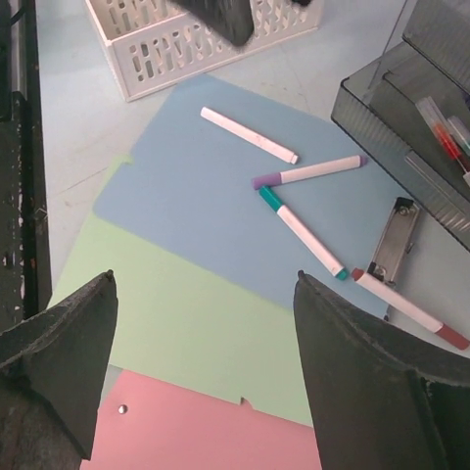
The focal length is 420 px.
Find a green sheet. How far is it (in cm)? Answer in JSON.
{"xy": [204, 338], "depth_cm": 39.3}
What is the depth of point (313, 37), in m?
0.52
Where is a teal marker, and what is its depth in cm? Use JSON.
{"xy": [293, 222], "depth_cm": 42.0}
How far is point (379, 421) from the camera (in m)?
0.08
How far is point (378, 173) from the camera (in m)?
0.45
